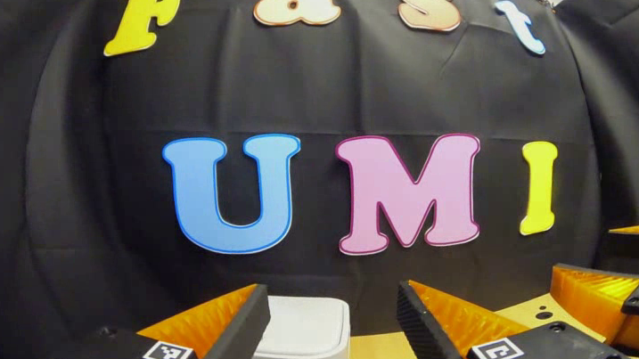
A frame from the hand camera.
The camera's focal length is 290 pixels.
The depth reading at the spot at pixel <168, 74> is 62 cm.
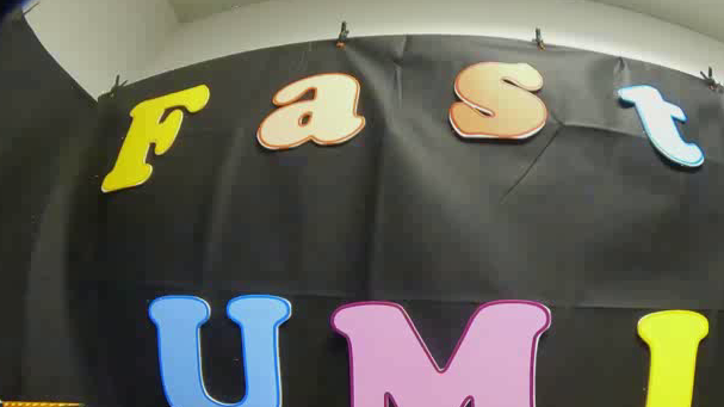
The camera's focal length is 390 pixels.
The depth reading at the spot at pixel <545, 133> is 64 cm.
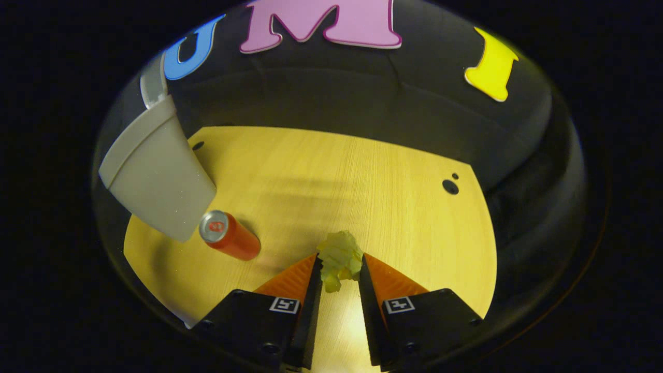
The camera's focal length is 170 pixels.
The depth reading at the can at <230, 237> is 16 cm.
